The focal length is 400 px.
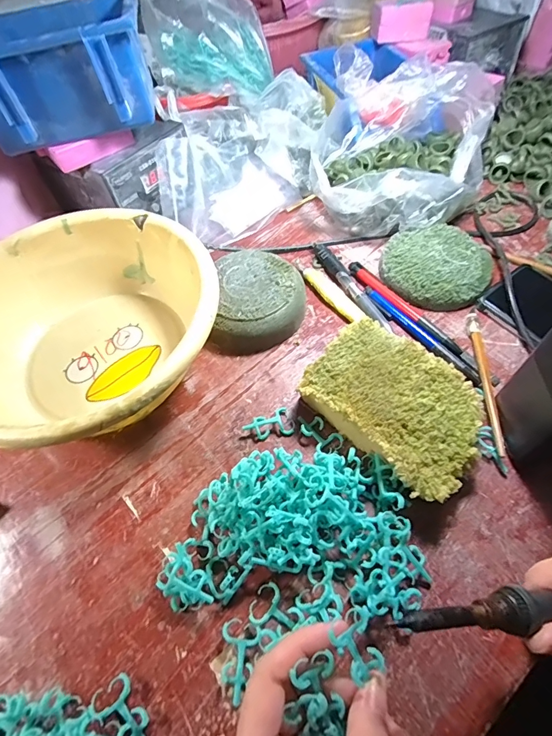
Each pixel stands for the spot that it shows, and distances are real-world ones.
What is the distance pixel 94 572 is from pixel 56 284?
265 mm

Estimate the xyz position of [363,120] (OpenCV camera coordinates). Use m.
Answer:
(0.105, -0.297, 0.477)

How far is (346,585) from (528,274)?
1.131 feet

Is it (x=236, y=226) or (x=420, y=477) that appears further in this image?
(x=236, y=226)

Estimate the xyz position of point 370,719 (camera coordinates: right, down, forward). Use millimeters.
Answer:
(44, 164, 186)

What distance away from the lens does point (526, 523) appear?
27.9 cm

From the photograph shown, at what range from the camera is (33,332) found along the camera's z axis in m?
0.38

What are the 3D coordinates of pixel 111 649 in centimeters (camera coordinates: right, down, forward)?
(-10.4, 17.8, 25.3)

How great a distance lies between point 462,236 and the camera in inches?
16.11

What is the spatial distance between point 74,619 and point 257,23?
672 mm

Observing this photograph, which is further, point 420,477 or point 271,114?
point 271,114

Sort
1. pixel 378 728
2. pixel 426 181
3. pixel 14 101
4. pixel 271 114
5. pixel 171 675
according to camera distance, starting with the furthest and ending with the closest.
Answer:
pixel 271 114 → pixel 426 181 → pixel 14 101 → pixel 171 675 → pixel 378 728

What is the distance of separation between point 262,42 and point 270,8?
110 millimetres

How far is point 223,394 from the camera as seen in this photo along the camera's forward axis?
0.35 m

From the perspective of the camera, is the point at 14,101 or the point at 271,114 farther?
the point at 271,114

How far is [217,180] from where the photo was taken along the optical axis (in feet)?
1.58

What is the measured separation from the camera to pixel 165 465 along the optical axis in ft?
1.03

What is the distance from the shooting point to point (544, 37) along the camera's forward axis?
2.071 ft

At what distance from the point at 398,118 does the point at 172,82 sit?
282 mm

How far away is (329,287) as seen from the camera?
1.309 feet

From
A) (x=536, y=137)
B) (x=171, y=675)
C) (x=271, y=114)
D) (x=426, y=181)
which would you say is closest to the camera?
(x=171, y=675)

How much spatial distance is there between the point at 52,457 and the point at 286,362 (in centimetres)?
21.1

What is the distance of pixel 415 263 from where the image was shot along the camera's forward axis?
0.39m
